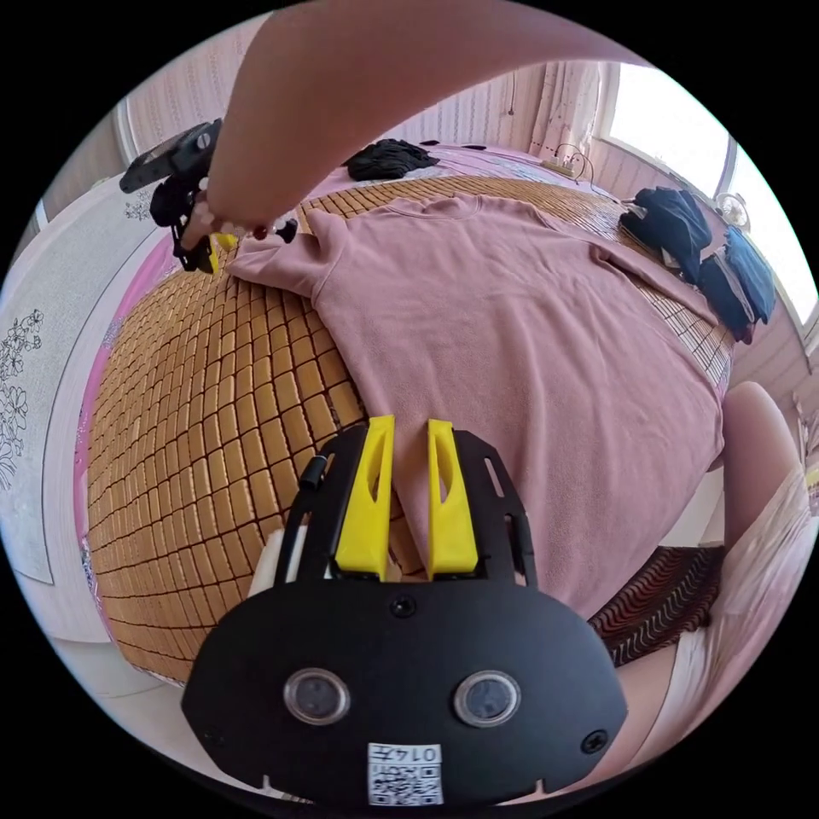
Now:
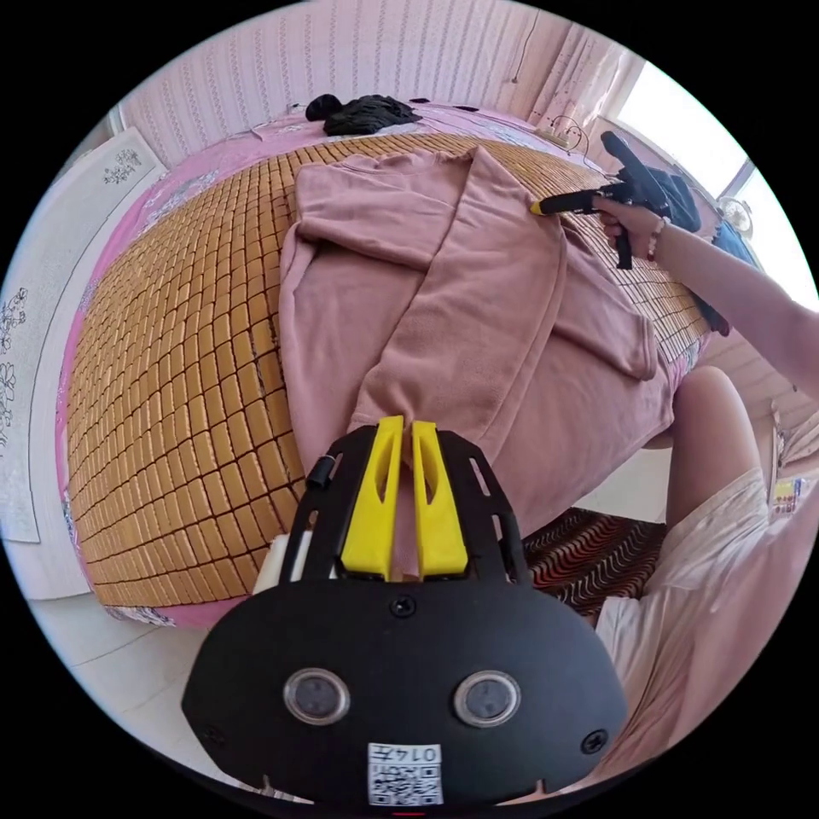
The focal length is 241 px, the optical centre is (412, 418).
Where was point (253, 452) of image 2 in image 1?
hidden
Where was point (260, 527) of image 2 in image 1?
hidden
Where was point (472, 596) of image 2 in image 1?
on the gripper
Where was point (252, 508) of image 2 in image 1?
hidden
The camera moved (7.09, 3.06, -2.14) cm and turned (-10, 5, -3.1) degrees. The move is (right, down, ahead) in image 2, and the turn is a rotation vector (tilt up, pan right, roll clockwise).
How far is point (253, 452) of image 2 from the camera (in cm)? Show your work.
Same point in image 1: hidden, so can't triangulate
Estimated depth ≈ 18.3 cm
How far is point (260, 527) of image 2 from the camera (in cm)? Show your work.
Same point in image 1: hidden, so can't triangulate
Estimated depth ≈ 17.2 cm
